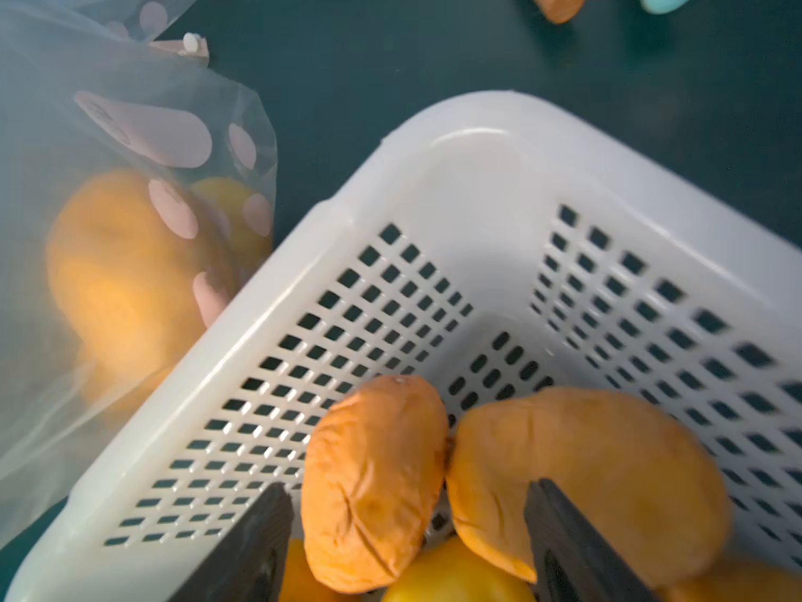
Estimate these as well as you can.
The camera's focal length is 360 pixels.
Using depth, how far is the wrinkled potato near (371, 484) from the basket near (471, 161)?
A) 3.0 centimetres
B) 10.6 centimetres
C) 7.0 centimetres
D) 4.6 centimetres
B

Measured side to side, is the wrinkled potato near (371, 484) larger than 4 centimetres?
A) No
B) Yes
B

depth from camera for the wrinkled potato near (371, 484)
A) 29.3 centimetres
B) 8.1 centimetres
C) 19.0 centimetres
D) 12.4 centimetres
D

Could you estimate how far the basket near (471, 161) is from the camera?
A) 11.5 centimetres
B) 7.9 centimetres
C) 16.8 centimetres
A

